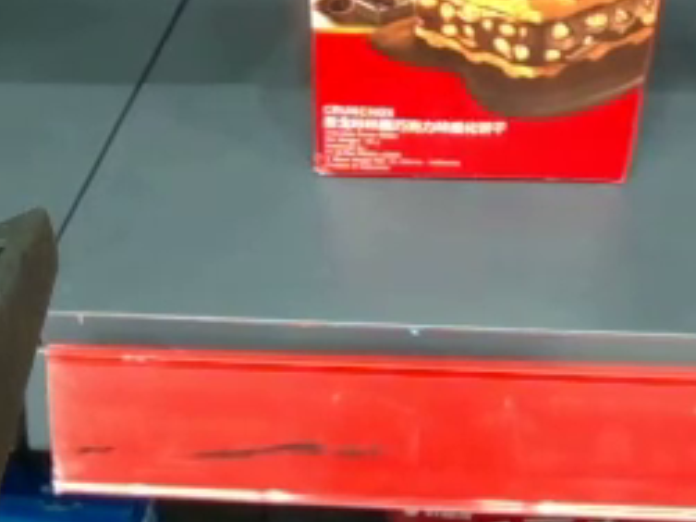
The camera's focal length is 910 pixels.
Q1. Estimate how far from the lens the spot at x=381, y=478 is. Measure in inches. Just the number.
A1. 9

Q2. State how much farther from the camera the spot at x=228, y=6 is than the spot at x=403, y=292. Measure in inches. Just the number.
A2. 6

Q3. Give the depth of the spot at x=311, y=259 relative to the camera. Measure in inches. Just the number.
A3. 10

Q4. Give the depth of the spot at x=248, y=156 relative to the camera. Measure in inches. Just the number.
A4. 12

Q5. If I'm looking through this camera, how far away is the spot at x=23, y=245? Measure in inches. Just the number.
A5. 4

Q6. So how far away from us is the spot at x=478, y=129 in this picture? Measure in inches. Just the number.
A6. 11

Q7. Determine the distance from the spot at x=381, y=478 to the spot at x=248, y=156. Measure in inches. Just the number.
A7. 5

